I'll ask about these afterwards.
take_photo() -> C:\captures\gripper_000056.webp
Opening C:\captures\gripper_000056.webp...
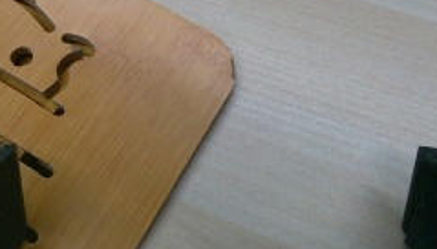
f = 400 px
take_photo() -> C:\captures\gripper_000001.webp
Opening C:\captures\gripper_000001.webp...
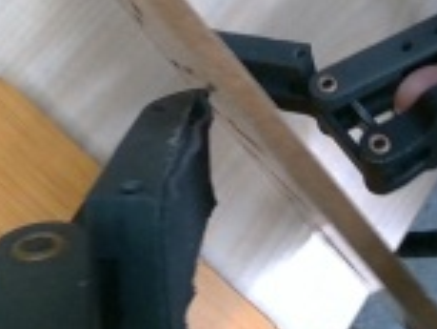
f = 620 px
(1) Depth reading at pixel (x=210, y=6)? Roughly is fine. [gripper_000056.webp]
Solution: 0.13 meters
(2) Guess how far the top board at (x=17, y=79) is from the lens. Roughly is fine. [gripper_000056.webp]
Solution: 0.10 meters
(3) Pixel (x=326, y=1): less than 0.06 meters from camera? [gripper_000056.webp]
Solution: no
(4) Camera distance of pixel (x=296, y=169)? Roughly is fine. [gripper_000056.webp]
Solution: 0.11 meters
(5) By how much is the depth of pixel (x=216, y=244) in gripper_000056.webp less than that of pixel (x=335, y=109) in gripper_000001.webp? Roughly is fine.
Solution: 0.06 meters
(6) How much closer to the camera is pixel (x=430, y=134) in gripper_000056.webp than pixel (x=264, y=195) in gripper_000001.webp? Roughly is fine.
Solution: 0.11 meters
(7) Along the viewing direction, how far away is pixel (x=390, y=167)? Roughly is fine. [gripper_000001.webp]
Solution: 0.15 meters
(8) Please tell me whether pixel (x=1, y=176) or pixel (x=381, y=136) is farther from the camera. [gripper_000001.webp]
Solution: pixel (x=1, y=176)
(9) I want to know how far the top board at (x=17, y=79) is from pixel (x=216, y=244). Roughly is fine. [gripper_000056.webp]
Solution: 0.07 meters
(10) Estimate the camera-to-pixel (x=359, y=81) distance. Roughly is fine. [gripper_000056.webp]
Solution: 0.12 meters
